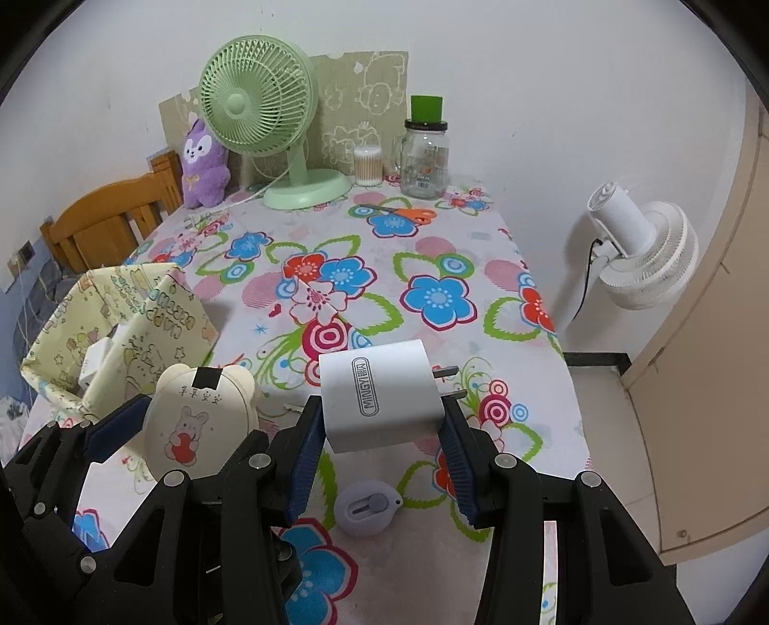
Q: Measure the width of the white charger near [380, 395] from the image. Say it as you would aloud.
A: Four centimetres
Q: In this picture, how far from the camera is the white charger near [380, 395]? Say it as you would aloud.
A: Eleven centimetres
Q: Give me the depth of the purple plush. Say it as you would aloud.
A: Forty-six centimetres
